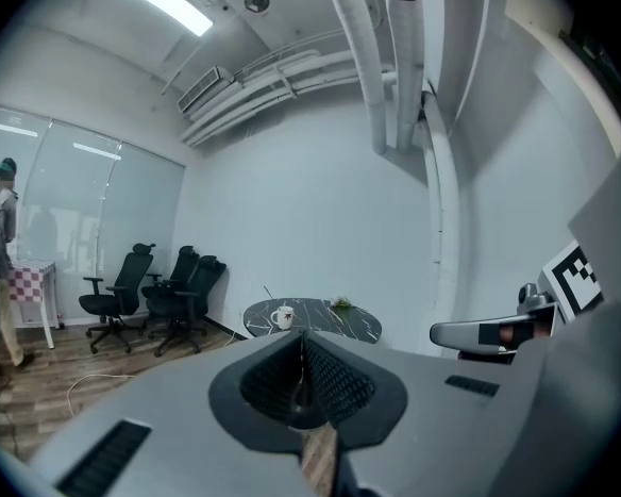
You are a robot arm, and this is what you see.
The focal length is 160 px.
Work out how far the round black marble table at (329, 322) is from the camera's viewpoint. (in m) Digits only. 0.86
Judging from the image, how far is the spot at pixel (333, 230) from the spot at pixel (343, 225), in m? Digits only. 0.10
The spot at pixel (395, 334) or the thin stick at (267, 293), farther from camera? thin stick at (267, 293)
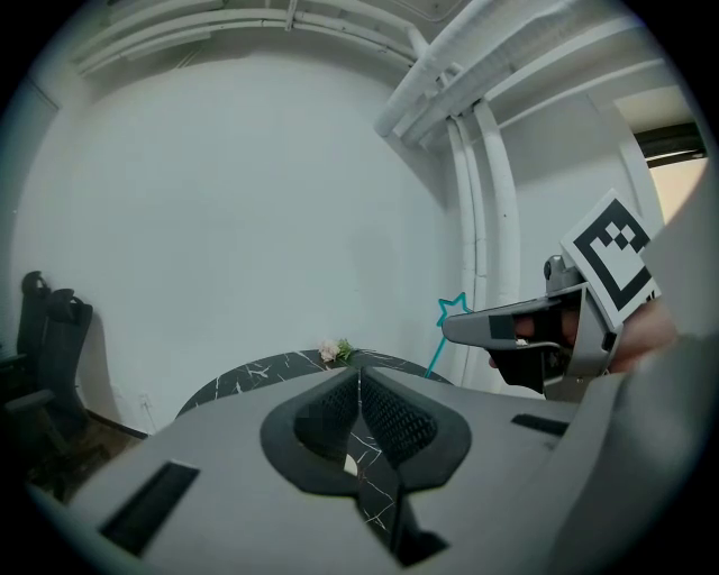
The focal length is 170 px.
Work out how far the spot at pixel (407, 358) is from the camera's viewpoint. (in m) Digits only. 1.02
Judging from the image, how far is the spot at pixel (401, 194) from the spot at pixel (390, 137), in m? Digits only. 0.46
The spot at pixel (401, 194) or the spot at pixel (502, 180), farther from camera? spot at pixel (401, 194)
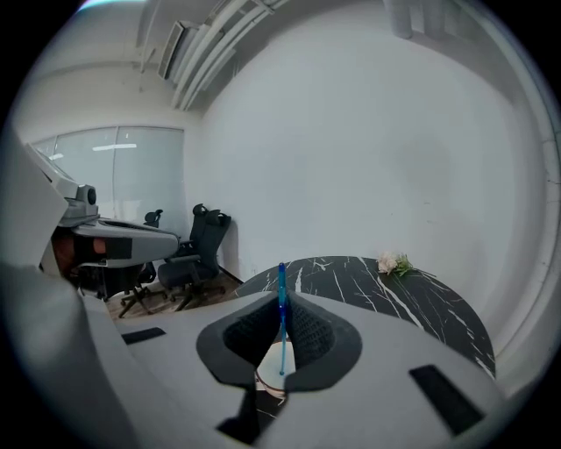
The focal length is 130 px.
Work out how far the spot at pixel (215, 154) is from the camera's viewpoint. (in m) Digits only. 1.49
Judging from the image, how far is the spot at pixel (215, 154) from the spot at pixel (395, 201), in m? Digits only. 1.90
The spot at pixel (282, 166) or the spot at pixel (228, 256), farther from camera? spot at pixel (228, 256)
